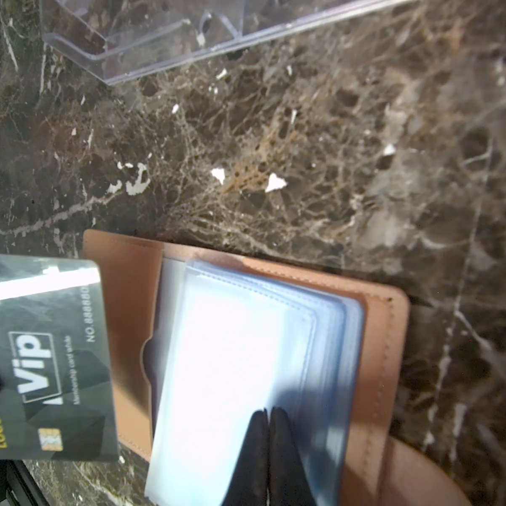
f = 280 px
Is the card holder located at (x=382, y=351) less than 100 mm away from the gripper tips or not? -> Yes.
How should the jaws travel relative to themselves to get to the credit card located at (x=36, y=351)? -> Left 86 mm, up 12 mm and forward 17 mm.
